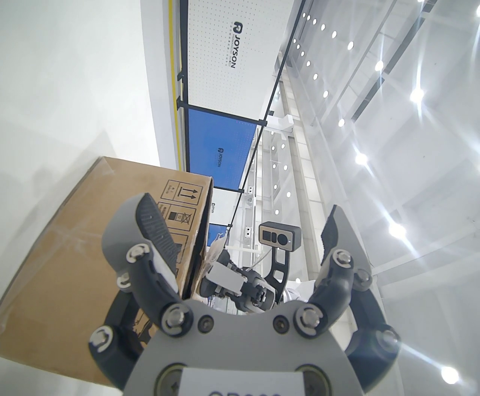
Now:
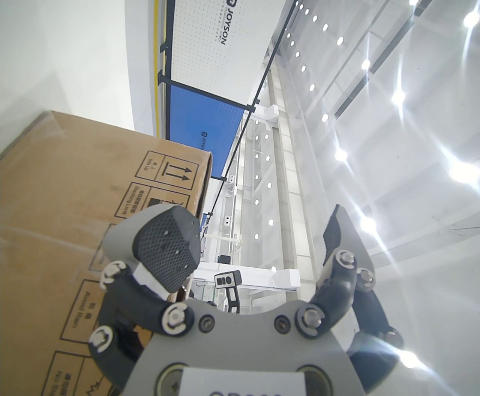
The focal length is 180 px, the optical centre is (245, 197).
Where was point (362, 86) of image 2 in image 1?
[377, 88]
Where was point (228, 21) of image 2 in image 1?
[236, 47]
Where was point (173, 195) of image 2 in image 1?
[185, 209]
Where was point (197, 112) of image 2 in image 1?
[213, 130]
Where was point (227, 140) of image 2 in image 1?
[242, 154]
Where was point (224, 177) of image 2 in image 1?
[241, 189]
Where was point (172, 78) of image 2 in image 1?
[189, 103]
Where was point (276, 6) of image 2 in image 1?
[280, 26]
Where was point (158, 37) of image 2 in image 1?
[175, 67]
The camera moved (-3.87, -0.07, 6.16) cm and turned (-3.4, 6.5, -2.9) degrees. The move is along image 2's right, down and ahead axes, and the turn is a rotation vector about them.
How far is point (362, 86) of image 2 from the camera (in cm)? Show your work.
Same point in image 1: (377, 88)
Lens distortion: too large to triangulate
Depth ≈ 519.5 cm
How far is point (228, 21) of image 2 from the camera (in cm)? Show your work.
Same point in image 1: (236, 47)
Lens distortion: too large to triangulate
Depth ≈ 156.8 cm
